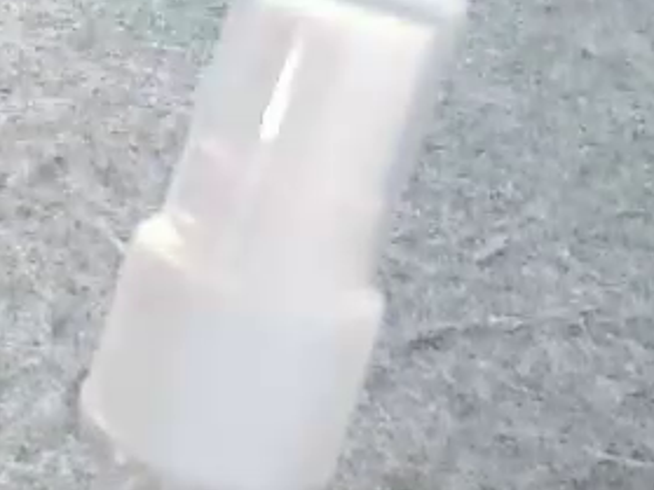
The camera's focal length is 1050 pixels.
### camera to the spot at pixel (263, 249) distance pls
10.5 cm

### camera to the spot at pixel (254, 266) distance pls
10.5 cm

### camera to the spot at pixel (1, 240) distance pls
30.3 cm

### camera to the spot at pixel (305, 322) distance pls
10.5 cm

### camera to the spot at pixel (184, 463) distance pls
10.3 cm

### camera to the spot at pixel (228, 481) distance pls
10.3 cm

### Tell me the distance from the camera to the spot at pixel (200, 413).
10.4 cm

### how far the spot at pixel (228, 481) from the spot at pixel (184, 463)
0.5 cm

